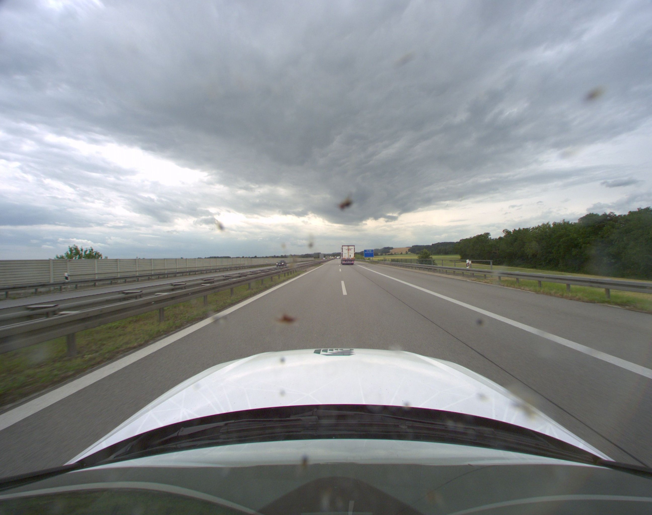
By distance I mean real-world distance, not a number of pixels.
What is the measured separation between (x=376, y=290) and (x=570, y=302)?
21.7ft

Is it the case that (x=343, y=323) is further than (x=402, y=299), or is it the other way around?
(x=402, y=299)

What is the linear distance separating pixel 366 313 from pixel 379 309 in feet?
2.23

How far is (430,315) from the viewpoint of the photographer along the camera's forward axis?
6.35 m

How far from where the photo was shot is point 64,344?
436 centimetres

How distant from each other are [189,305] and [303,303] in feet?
12.3

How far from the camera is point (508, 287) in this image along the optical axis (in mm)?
11654

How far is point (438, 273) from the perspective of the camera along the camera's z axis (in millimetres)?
21423

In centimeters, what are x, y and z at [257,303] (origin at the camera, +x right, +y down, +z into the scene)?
(-250, 162, 837)

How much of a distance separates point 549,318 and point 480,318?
5.44 ft

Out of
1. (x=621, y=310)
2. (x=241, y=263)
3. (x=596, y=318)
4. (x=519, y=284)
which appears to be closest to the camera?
(x=596, y=318)

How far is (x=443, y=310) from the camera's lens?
695 cm

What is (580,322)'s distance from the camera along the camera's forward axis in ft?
18.4

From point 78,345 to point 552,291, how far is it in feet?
45.7

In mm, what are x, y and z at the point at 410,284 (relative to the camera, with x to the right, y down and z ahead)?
(4434, 1577, 13555)

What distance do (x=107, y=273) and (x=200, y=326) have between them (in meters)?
22.3

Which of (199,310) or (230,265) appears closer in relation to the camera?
(199,310)

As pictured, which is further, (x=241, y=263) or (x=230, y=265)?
(x=241, y=263)

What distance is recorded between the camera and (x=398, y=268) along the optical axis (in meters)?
33.0

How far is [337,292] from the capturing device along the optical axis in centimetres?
1076

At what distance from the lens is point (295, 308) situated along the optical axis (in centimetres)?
750

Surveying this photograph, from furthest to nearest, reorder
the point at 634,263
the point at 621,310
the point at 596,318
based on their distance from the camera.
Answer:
1. the point at 634,263
2. the point at 621,310
3. the point at 596,318

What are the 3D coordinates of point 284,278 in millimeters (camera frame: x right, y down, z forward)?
(-3370, 1636, 17933)
